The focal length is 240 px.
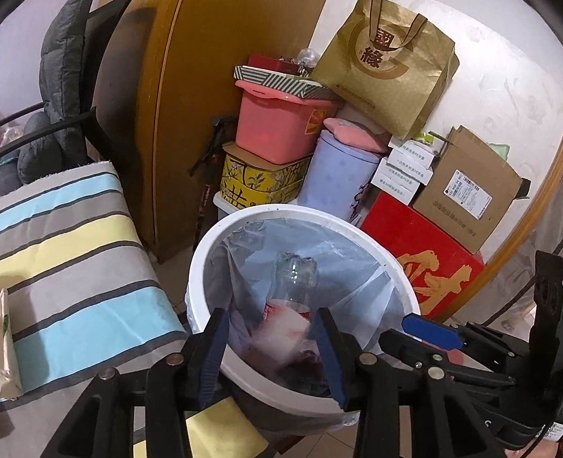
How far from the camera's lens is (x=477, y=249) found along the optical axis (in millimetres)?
495

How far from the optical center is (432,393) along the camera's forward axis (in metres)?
0.050

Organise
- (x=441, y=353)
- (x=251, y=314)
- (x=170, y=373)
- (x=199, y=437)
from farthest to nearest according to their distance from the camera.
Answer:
(x=251, y=314) → (x=441, y=353) → (x=199, y=437) → (x=170, y=373)

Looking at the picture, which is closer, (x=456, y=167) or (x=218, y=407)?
(x=218, y=407)

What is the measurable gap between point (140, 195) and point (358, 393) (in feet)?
2.247

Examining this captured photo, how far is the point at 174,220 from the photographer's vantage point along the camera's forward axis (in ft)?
2.300

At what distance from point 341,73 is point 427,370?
0.604 m

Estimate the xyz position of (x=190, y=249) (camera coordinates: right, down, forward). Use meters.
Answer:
(-0.337, 0.072, 0.834)

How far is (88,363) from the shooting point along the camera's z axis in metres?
0.099

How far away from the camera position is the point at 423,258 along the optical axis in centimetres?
59.6

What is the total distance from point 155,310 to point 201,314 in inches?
1.42

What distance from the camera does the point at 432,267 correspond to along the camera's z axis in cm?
58.9

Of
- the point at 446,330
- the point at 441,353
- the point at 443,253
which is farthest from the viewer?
the point at 443,253

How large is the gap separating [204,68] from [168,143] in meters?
0.211

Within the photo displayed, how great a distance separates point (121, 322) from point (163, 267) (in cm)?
68.4

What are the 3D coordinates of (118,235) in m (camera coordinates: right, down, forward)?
(-0.156, 0.003, 0.189)

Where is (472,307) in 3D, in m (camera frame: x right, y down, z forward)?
(0.775, 0.289, 0.686)

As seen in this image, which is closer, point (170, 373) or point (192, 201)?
point (170, 373)

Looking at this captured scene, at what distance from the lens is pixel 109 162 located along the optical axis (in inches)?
11.18

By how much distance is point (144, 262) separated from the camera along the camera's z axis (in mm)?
183

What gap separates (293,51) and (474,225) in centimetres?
76.4

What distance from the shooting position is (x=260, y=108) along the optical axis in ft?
1.842

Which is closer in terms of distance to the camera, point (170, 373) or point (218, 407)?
point (170, 373)
